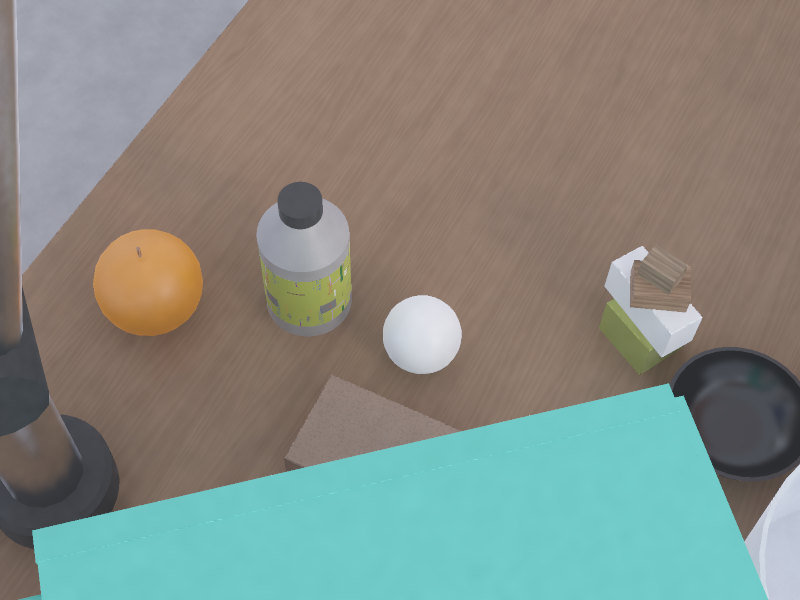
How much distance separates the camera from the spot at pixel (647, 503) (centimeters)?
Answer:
40.7 cm.
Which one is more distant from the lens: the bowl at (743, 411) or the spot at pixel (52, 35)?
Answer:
The spot at pixel (52, 35).
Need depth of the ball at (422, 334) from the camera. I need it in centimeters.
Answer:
85.1 cm.
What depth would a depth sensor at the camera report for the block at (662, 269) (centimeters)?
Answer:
81.9 cm.
